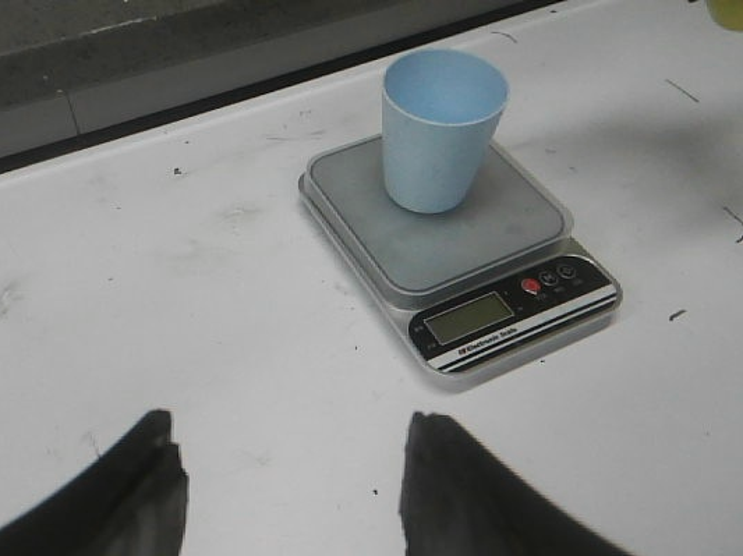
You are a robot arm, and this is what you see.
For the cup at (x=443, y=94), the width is 65 mm.
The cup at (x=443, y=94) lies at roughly 442 mm from the camera.
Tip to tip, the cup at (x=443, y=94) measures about 100 mm.
